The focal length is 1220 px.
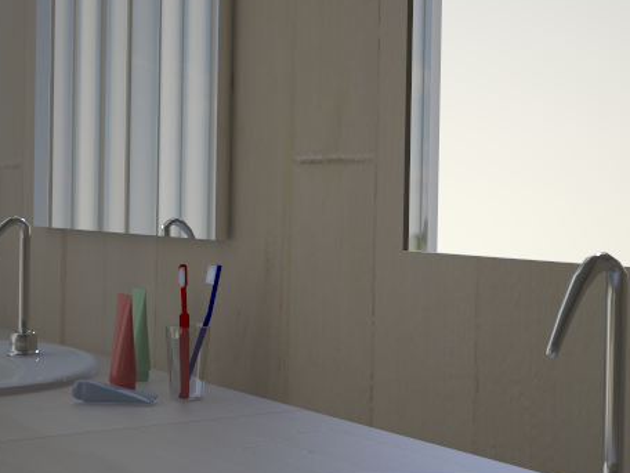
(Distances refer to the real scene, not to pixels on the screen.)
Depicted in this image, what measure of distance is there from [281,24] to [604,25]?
56 cm

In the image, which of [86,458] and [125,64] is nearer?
[86,458]

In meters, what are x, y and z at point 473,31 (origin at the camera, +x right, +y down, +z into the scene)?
(0.17, -0.22, 1.28)

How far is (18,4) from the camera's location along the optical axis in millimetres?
2337

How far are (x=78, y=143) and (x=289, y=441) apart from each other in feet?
2.93

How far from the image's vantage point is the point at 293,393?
61.3 inches

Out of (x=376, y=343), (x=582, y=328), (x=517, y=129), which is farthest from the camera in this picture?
(x=376, y=343)

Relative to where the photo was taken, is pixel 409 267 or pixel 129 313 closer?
pixel 409 267

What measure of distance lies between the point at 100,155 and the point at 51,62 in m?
0.26

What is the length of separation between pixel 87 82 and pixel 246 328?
60 cm

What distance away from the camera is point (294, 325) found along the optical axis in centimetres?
155

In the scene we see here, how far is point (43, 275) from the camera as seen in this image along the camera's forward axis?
224 centimetres

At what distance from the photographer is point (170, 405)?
155 centimetres

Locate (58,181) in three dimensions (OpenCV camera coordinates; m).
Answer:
(-0.44, -0.09, 2.12)

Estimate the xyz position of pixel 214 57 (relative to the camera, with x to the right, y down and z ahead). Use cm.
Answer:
(-14, -24, 167)

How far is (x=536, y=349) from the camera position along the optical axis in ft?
3.93

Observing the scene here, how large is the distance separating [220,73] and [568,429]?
2.46 feet

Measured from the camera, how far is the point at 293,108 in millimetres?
1555

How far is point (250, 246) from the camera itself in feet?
5.39

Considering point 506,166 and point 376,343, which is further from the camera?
point 376,343

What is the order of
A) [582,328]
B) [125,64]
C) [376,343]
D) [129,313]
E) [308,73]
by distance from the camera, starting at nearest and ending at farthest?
[582,328] → [376,343] → [308,73] → [129,313] → [125,64]

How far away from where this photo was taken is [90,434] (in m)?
1.36

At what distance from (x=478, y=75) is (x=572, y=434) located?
38 centimetres
